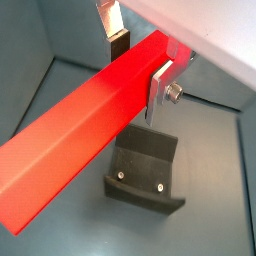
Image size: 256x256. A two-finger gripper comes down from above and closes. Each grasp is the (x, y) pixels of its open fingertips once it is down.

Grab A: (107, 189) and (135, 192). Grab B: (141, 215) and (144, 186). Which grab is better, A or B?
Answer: B

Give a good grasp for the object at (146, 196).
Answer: [[138, 211], [140, 188]]

